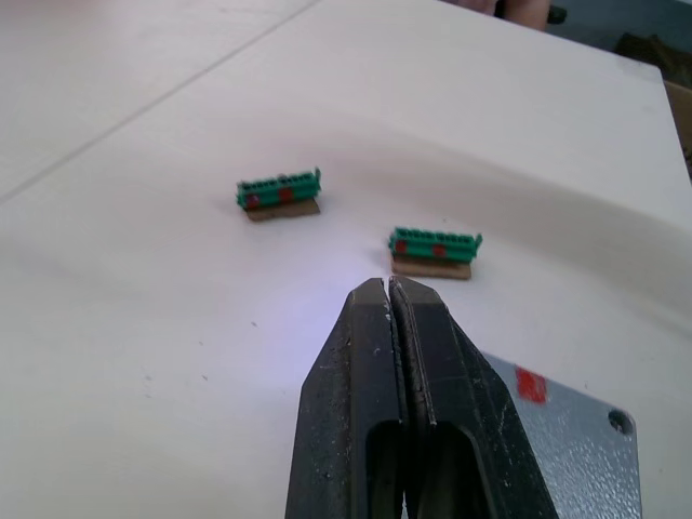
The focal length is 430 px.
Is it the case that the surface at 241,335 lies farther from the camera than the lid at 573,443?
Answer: Yes.
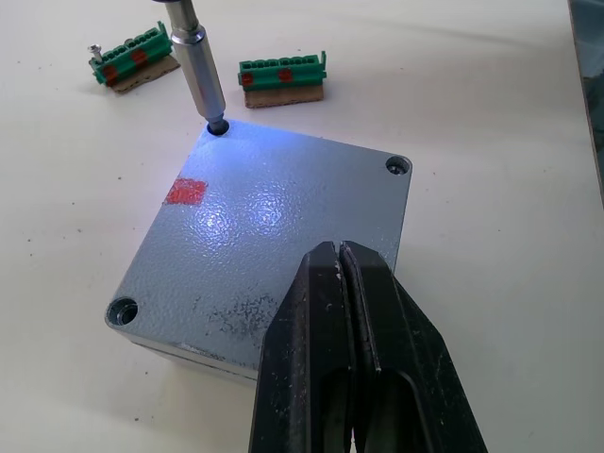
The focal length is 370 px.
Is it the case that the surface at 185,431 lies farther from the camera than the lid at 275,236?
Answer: Yes.
